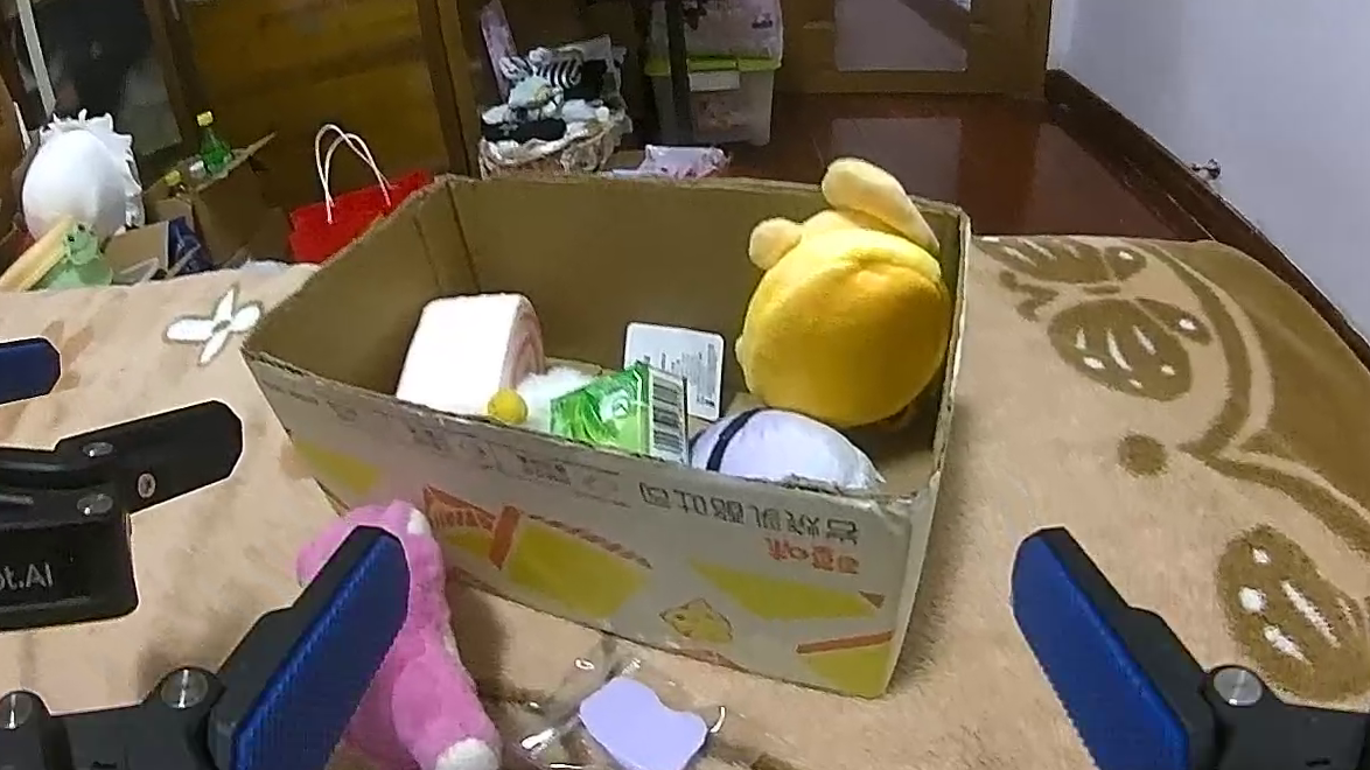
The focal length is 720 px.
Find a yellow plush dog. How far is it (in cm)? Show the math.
Pixel: (846, 328)
Edge pixels: (761, 283), (952, 306)
Size in the image = sqrt((952 - 761)**2 + (306 - 283)**2) = 192 px
Real size ~ 6.9 cm
Distance = focal length * real size / size in the image = 720 * 6.9 / 192 = 25.9 cm
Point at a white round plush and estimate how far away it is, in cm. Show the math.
Pixel: (775, 445)
Edge pixels: (699, 435), (870, 459)
Size in the image = sqrt((870 - 699)**2 + (459 - 435)**2) = 173 px
Real size ~ 6.2 cm
Distance = focal length * real size / size in the image = 720 * 6.2 / 173 = 25.8 cm
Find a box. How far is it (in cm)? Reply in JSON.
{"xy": [782, 581], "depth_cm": 18.5}
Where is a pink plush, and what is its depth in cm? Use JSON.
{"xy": [419, 723], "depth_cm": 16.9}
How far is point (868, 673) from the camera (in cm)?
20.5
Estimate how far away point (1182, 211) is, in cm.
135.8
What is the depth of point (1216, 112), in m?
1.206
